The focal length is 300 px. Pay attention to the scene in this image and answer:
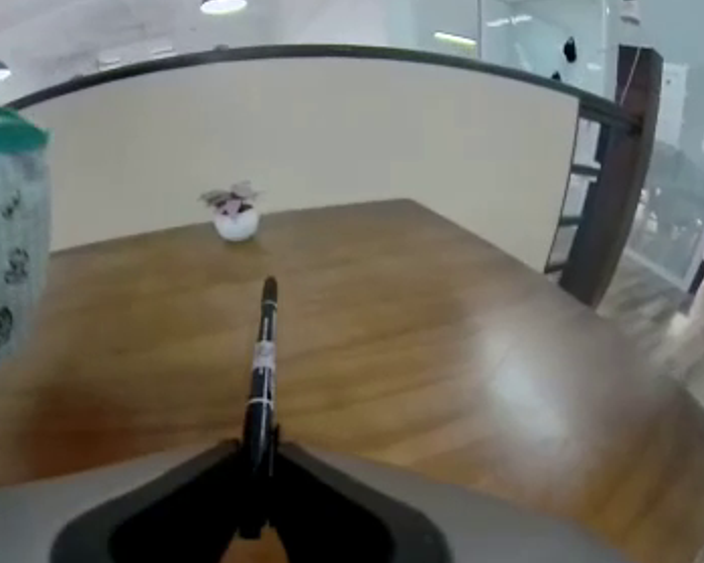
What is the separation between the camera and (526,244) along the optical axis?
2.708 feet

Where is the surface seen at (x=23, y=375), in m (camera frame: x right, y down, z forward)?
(-0.275, 0.083, 0.157)

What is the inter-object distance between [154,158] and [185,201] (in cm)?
8.7

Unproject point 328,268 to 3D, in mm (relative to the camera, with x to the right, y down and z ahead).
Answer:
(-26, -15, 351)

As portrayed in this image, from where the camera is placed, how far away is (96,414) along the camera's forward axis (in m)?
0.150

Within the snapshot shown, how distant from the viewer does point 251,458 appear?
9.7 centimetres

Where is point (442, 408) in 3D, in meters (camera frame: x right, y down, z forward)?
(0.061, 0.081, 0.196)

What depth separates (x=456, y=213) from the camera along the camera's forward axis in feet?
2.236

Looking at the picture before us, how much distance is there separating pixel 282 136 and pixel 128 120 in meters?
0.250

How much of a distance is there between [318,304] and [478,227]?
0.570 m

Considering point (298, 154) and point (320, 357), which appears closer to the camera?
point (320, 357)

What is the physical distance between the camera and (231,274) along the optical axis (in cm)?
32.8

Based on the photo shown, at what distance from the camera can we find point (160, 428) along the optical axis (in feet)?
0.504

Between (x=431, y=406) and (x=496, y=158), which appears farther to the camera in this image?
(x=496, y=158)

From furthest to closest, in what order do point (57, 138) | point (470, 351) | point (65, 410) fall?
point (57, 138) > point (470, 351) > point (65, 410)

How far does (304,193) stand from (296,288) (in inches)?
10.81

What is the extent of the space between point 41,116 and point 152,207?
0.244m

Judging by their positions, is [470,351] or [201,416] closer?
[201,416]

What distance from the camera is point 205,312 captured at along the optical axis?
0.861ft

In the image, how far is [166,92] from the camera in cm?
36.1

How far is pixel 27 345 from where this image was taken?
18.6 cm

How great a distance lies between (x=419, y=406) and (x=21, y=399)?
0.998ft

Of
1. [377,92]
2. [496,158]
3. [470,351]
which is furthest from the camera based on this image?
[496,158]
